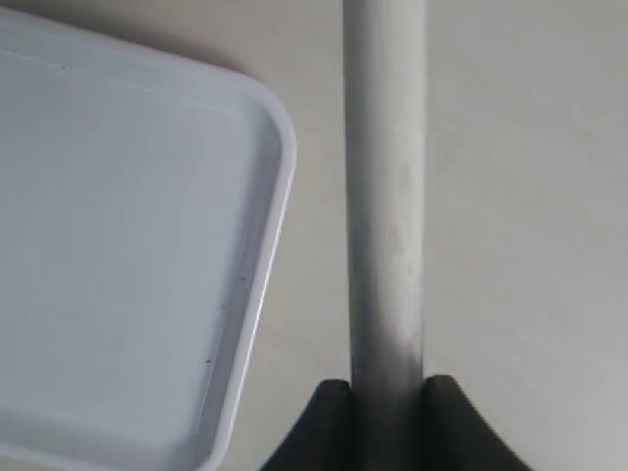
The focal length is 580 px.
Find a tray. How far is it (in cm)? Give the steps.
Pixel: (148, 160)
Edge pixels: (59, 466), (156, 51)
Size in the image = √((156 − 59)² + (466 − 51)²) = 426 px
Physical size ≈ 20.1 cm
Distance = focal length × physical size / size in the image = 580 × 20.1 / 426 = 27.4 cm
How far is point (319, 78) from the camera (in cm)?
25.6
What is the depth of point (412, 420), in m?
0.105
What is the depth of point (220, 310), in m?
0.274
